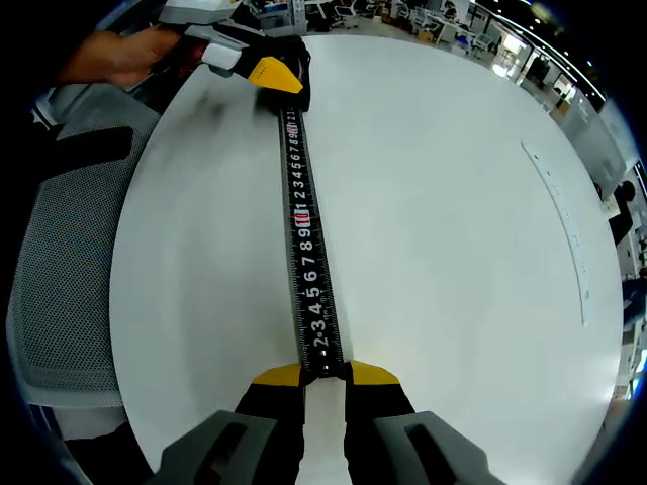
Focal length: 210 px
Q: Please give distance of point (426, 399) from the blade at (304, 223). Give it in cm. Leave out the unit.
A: 15
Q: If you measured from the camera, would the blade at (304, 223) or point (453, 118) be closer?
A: blade at (304, 223)
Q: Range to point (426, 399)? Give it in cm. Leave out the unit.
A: 12
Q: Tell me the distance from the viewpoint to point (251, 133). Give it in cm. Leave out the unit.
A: 18
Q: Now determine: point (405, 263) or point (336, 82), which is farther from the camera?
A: point (336, 82)
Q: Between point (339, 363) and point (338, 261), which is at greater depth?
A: point (338, 261)
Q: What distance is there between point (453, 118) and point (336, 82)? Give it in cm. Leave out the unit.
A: 16
